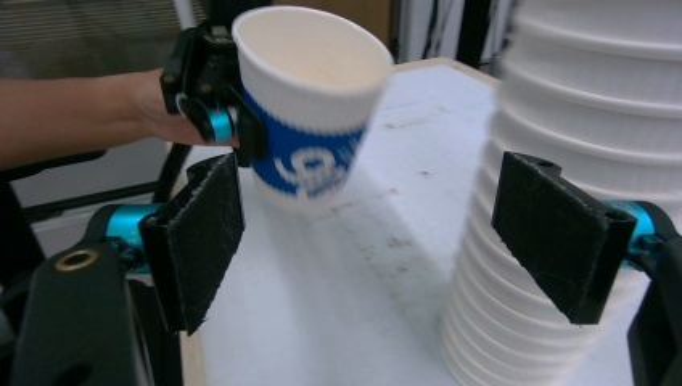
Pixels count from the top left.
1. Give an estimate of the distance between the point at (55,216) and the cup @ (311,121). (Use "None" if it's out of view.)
Approximately 1680mm.
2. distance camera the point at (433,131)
479mm or so.
